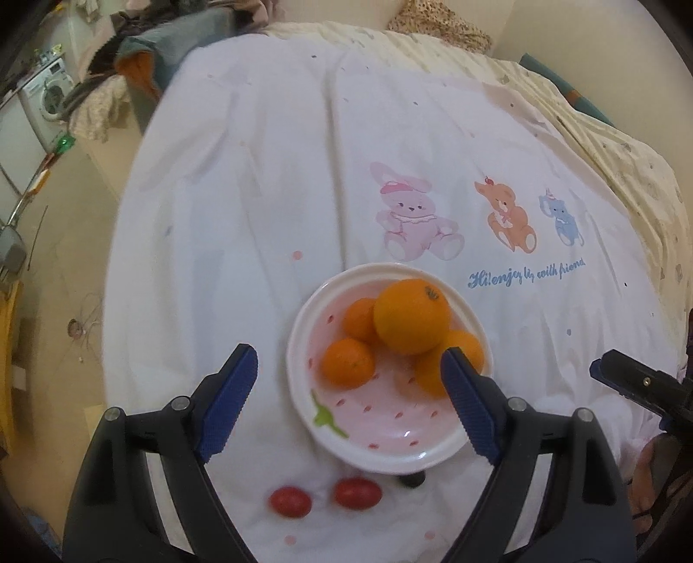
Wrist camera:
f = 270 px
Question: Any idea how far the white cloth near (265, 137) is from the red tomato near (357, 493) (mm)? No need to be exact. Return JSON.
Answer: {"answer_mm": 427}

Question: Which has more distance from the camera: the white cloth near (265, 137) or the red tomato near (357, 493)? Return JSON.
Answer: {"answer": "white cloth"}

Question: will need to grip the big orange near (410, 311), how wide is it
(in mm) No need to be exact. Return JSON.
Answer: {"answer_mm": 60}

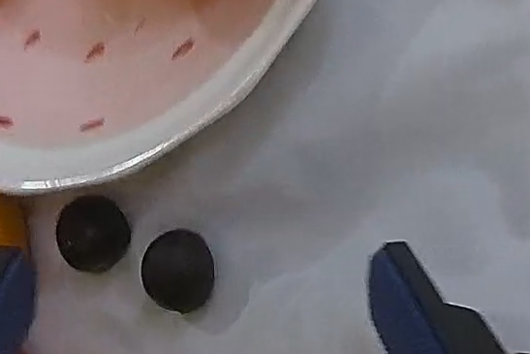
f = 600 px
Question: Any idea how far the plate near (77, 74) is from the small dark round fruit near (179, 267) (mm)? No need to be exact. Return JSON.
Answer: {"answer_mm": 79}

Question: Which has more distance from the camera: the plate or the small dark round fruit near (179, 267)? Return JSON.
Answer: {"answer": "plate"}

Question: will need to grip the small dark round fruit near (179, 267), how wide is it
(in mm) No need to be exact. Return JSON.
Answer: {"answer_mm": 21}

